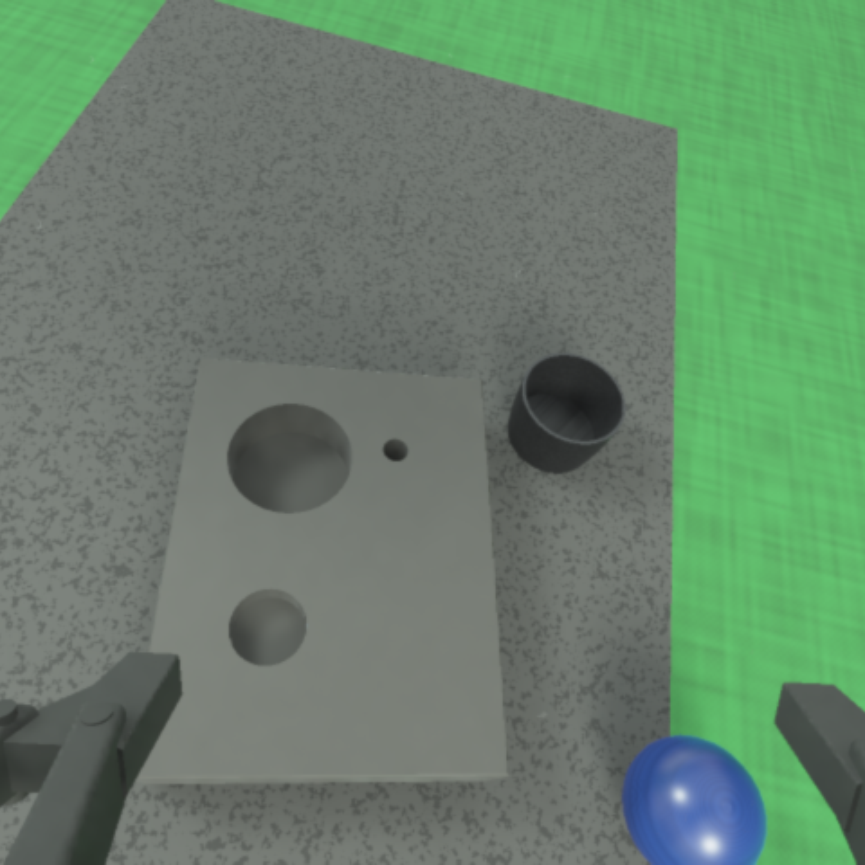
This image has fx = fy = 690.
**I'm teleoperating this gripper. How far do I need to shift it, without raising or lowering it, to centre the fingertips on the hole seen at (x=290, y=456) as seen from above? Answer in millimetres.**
90

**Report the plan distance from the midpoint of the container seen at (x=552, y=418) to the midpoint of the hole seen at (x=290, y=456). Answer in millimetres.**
103

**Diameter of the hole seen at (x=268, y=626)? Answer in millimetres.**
21

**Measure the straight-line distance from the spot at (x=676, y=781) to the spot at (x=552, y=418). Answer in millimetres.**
133

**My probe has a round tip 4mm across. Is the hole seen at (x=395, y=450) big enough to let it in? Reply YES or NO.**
YES.

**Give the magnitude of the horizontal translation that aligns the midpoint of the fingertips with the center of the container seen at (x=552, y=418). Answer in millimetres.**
125

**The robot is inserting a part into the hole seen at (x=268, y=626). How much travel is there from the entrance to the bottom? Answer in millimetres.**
9

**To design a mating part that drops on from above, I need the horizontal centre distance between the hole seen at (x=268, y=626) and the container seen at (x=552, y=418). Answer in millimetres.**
131

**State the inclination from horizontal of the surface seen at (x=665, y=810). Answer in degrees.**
49

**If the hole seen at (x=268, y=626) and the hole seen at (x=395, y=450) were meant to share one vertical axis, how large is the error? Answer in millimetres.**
68

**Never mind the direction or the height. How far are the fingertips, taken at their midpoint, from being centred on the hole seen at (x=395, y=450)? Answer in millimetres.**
85

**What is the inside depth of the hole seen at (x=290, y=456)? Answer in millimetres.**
19

